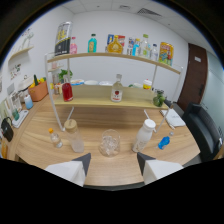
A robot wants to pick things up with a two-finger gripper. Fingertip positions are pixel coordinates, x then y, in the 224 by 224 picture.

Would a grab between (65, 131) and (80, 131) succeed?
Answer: Yes

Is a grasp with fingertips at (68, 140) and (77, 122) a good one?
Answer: Yes

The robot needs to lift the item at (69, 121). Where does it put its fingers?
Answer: [[63, 134], [81, 128]]

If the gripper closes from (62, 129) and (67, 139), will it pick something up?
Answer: No

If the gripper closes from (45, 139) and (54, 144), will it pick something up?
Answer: No

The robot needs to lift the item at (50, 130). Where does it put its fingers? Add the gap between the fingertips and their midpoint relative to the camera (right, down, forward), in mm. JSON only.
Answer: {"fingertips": [[46, 139], [60, 132]], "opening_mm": 65, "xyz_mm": [-222, 90, 268]}

